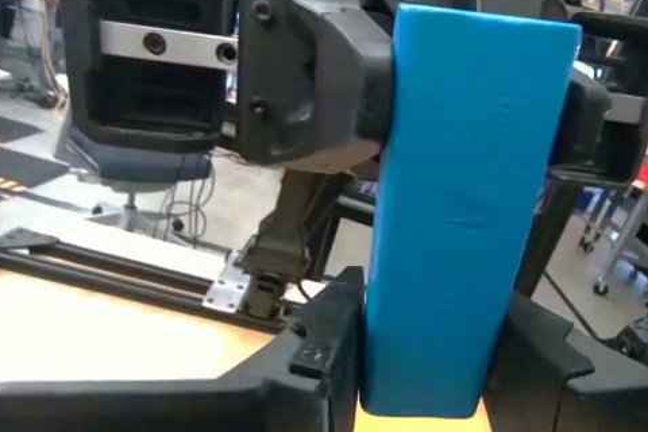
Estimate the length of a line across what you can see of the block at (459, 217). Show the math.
True size ≈ 2.7 cm
Endpoints: (375, 207), (531, 226)
Apparent size = √((531 − 375)² + (226 − 207)²) = 157 px
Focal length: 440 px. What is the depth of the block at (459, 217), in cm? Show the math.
Distance from the camera = focal length × true size / apparent size = 440 × 2.7 / 157 = 7.6 cm
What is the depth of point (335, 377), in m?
0.062
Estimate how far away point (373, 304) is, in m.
0.082
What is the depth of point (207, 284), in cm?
69.4
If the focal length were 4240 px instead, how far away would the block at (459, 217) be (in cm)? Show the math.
Distance from the camera = focal length × true size / apparent size = 4240 × 2.7 / 157 = 72.9 cm
